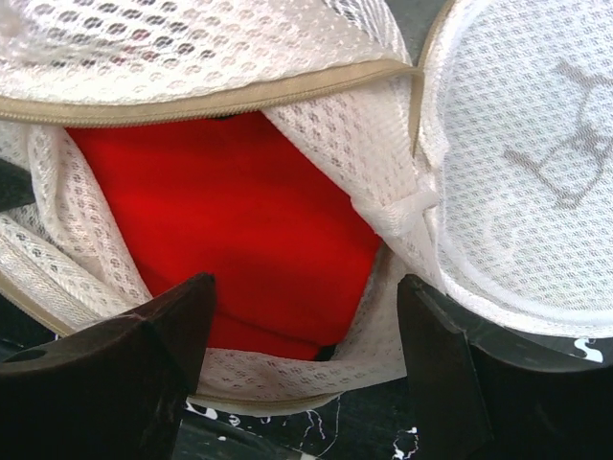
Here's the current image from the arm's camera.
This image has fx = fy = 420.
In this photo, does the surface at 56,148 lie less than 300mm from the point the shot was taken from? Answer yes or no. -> yes
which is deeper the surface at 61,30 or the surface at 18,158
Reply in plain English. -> Probably the surface at 18,158.
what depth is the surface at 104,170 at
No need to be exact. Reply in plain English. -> That's 160mm.
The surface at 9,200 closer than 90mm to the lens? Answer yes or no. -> no
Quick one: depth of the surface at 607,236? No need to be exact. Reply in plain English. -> 168mm from the camera.
